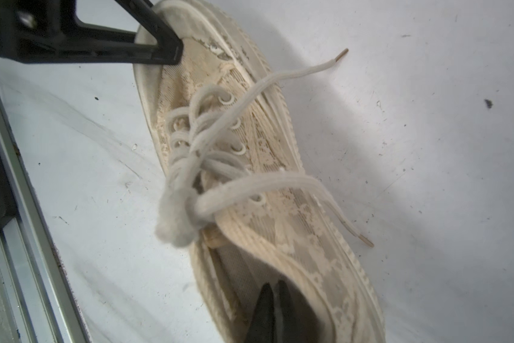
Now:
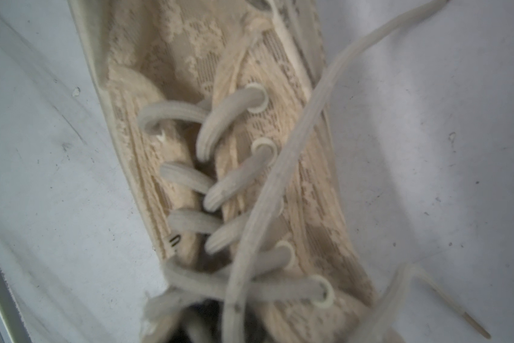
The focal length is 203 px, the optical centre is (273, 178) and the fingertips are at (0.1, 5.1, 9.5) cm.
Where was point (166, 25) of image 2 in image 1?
[186, 91]
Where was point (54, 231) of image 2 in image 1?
[118, 250]
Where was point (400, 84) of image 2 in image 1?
[337, 84]
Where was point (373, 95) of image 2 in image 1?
[322, 94]
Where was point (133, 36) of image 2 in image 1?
[169, 98]
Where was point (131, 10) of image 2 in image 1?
[168, 86]
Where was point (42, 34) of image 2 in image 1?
[112, 119]
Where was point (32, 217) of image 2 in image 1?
[103, 244]
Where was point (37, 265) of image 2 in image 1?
[104, 283]
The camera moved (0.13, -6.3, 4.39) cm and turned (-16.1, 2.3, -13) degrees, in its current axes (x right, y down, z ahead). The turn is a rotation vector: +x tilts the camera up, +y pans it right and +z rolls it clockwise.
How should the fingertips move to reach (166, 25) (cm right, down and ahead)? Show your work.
Match in image 1: (186, 91)
Lens distortion: small, but non-square pixels can throw off triangulation
Depth by eye ≈ 8.5 cm
Right of the camera ≈ -4.5 cm
Down from the camera ≈ -6.0 cm
From the fingertips = (right, down, depth) − fingertips = (-4.5, -6.0, 8.5) − (0.1, 5.1, 9.5) = (-4.6, -11.1, -1.0) cm
Between the fingers? no
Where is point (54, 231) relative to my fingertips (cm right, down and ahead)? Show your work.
Match in image 1: (118, 250)
Lens distortion: small
With the camera's turn undone = (118, 250) rotated by (16.1, -2.3, 13) degrees = (104, 155)
Parallax in y = 155 − 231 = -76 px
Pixels from centre = 155 − 178 = -23 px
Depth = (focal length × move down − pixels from centre × move ahead) ÷ parallax = (203 × (-6.3) − (-23) × 4.39) ÷ (-76) = (-1278.9 − (-100.97)) ÷ (-76) = -1177.93 ÷ (-76) = 15.5 cm
Right of the camera ≈ -16.8 cm
Down from the camera ≈ 3.7 cm
From the fingertips = (right, down, depth) − fingertips = (-16.8, 3.7, 15.5) − (0.1, 5.1, 9.5) = (-16.9, -1.4, 6.0) cm
Between the fingers? no
